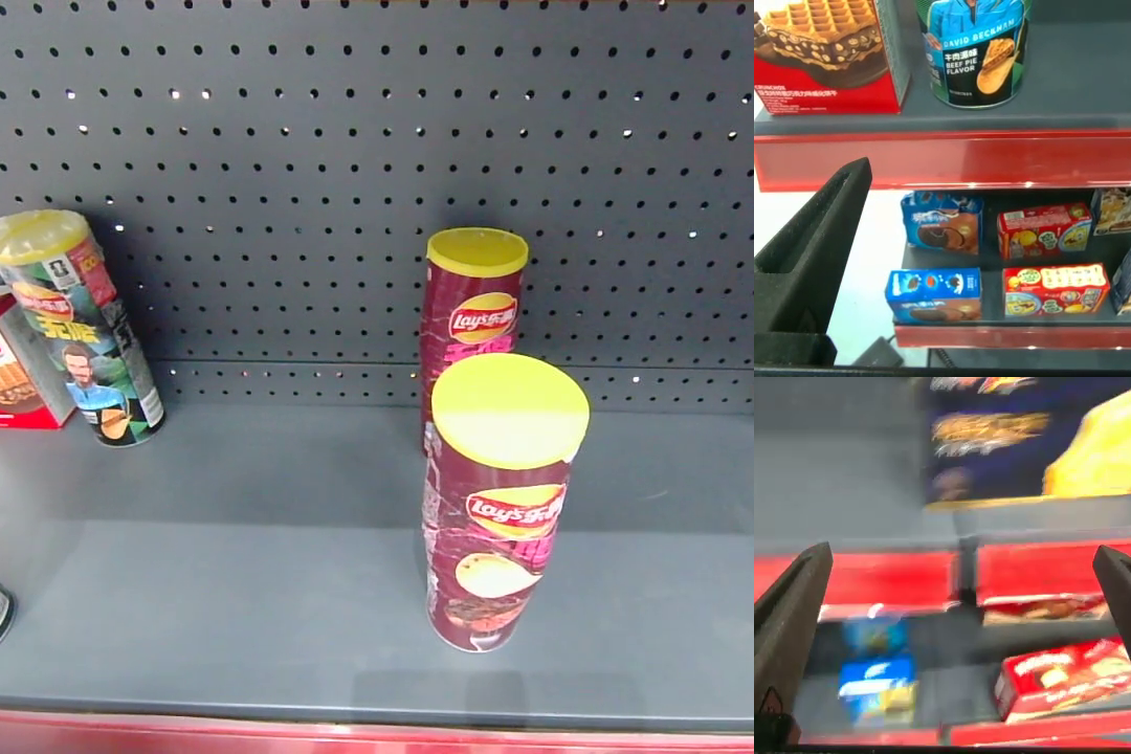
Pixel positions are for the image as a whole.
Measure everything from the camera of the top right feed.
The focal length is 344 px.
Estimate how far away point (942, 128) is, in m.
0.224
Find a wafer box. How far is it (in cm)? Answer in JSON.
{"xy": [820, 52], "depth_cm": 19.5}
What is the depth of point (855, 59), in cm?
19.8
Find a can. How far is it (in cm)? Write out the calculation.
Location: (975, 47)
Edge pixels: (926, 54), (1022, 54)
Apparent size = 1022 − 926 = 96 px
Actual size ≈ 5.9 cm
Distance from the camera = focal length × actual size ÷ apparent size = 344 × 5.9 ÷ 96 = 21.1 cm
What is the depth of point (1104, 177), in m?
0.229
